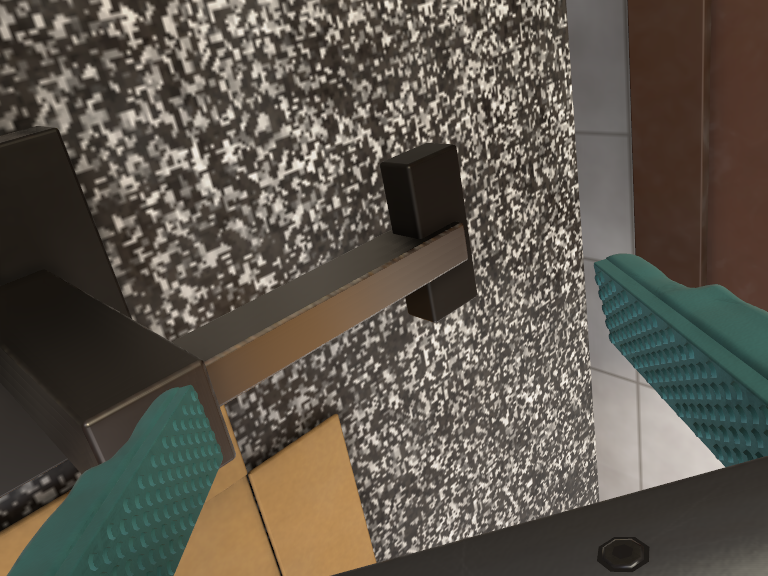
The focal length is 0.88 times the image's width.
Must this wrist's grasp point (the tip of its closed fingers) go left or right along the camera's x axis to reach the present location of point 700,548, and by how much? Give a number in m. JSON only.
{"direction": "right", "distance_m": 0.024}

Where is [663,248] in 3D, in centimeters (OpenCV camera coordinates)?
(32.4, -4.6, 79.2)

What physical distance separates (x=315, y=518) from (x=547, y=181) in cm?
36.5

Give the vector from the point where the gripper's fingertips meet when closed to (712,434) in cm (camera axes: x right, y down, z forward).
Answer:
(5.4, 0.6, -6.2)

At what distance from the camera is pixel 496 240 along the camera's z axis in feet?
1.991

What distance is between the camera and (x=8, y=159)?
0.309 metres

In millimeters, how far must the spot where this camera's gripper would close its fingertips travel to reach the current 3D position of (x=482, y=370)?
459

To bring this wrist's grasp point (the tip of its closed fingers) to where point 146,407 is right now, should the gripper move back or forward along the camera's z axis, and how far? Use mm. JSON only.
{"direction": "forward", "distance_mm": 19}

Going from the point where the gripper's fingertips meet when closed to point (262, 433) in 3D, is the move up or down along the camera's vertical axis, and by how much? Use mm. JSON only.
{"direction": "down", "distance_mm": 81}

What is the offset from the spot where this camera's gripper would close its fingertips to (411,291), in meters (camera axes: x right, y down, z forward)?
(0.008, -0.019, 0.122)

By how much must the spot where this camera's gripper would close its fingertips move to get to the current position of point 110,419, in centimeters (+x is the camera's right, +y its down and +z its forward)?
(-8.3, 1.8, 1.2)

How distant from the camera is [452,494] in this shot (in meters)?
0.639

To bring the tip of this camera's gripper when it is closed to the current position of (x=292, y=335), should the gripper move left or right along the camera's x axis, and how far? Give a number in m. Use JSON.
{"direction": "left", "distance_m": 0.040}

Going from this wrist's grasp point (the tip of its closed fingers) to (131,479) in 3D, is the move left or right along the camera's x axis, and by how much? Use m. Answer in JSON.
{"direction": "left", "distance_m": 0.056}

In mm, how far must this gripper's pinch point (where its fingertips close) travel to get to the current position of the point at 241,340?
90

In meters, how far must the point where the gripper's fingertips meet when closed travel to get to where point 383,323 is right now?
0.348

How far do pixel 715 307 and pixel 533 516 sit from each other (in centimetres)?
67.4

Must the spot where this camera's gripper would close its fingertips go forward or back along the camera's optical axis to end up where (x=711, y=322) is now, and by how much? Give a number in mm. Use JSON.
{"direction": "back", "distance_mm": 61}

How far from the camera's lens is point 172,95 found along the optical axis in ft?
1.260

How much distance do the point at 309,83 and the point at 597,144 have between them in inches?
24.46
